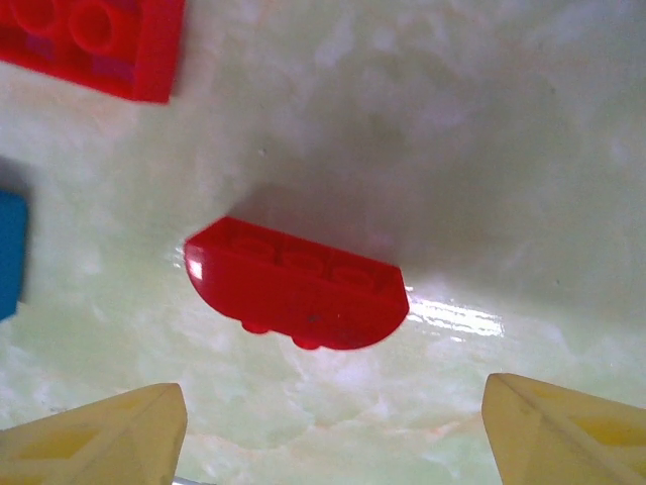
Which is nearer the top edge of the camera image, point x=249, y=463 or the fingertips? The fingertips.
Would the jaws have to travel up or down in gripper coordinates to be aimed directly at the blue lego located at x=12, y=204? Up.
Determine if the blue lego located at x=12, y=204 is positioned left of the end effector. Yes.
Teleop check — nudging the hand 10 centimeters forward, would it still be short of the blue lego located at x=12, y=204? No.
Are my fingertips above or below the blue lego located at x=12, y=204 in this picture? Below.
